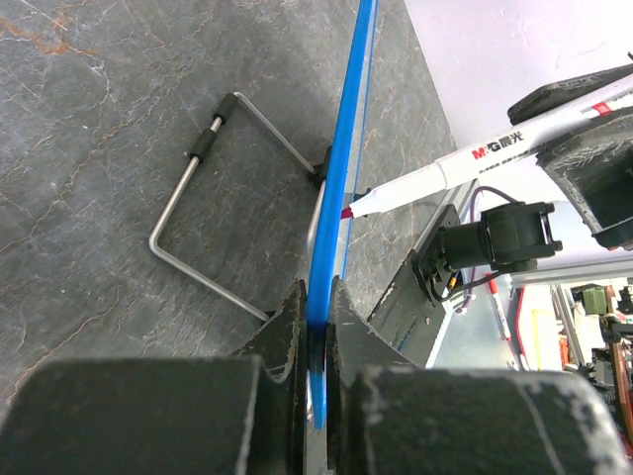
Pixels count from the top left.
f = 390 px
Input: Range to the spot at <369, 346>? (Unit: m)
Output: 0.085 meters
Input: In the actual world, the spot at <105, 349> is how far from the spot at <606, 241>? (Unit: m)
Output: 0.246 meters
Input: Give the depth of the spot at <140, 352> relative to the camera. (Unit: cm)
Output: 21.7 centimeters
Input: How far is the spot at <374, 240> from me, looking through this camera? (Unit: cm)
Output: 44.0 centimeters
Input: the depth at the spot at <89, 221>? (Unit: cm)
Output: 20.9 centimeters
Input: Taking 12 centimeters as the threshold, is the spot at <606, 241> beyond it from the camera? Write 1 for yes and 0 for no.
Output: 1
